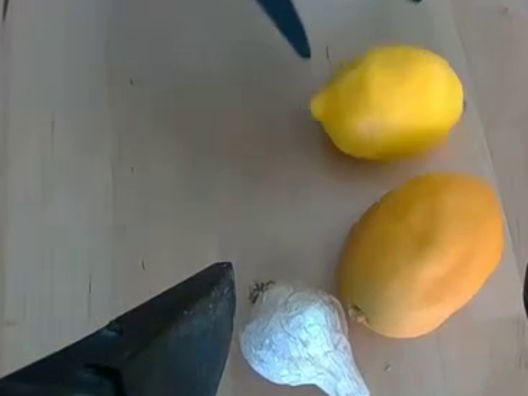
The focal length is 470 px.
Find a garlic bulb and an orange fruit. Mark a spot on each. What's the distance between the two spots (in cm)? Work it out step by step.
Garlic bulb: at (298, 344), depth: about 17.3 cm
Orange fruit: at (425, 254), depth: about 17.1 cm
Difference in the image plane: about 5.7 cm
Depth difference = 17.3 - 17.1 = 0.2 cm
Straight-line distance = sqrt(difference in the image plane^2 + depth difference^2) = sqrt(5.7^2 + 0.2^2) = 5.7 cm
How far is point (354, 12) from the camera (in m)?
0.26
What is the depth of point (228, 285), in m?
0.10
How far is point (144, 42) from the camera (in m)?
0.24
